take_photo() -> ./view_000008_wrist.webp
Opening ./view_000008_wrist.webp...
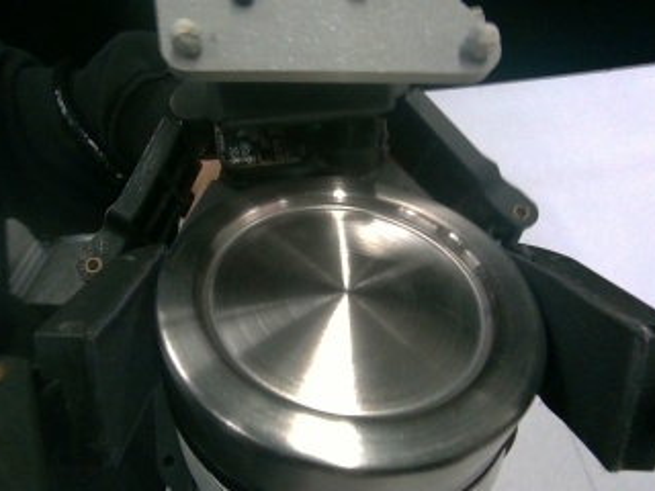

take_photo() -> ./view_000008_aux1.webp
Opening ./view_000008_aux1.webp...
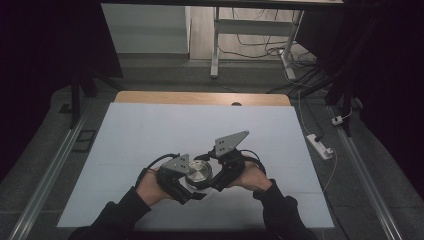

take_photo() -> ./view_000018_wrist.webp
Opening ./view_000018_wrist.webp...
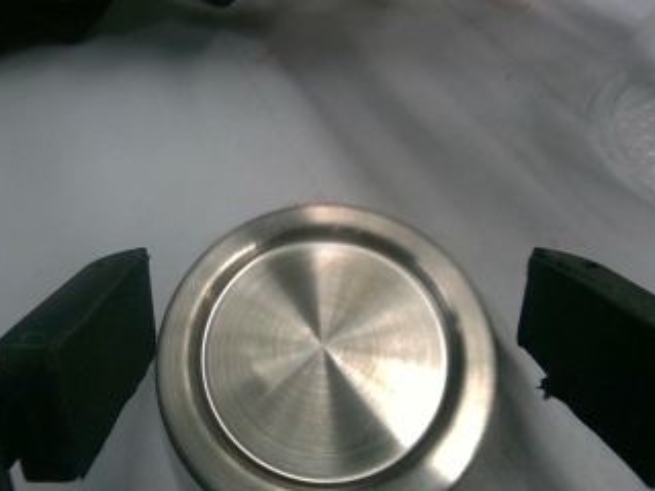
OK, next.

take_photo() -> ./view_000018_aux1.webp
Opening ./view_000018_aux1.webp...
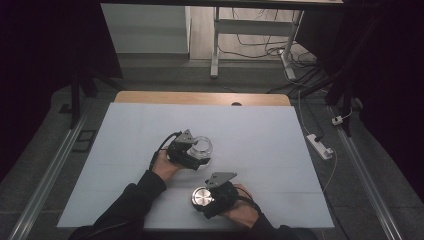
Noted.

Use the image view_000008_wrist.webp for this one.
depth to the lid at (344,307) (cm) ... 8
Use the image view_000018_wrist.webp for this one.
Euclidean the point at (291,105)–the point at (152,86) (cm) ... 6
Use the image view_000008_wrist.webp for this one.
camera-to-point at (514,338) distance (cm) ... 8
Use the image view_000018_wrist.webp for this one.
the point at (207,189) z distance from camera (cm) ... 14
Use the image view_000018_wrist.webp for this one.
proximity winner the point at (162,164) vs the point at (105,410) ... point at (105,410)
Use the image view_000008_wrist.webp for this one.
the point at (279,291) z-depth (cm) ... 8
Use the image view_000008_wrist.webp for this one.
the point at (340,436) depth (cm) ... 6
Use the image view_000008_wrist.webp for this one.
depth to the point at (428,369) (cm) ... 7
